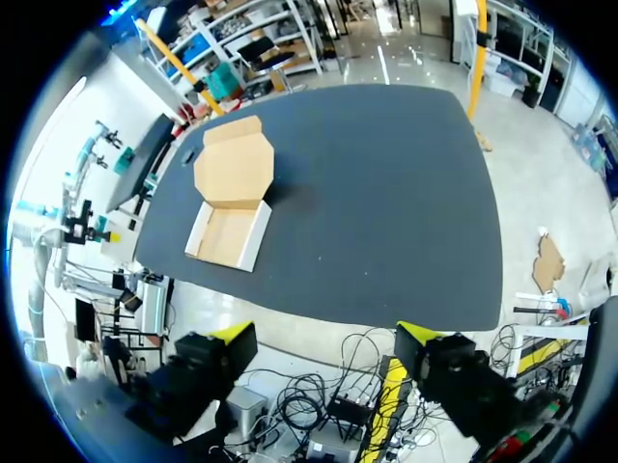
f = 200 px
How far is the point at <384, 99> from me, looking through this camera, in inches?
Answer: 18.0 in
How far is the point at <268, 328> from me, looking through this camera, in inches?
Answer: 44.0 in
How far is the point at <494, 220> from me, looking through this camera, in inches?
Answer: 11.4 in
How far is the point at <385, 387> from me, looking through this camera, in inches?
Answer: 31.9 in
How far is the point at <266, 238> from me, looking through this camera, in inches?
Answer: 16.0 in
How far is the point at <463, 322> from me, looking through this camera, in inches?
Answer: 10.3 in
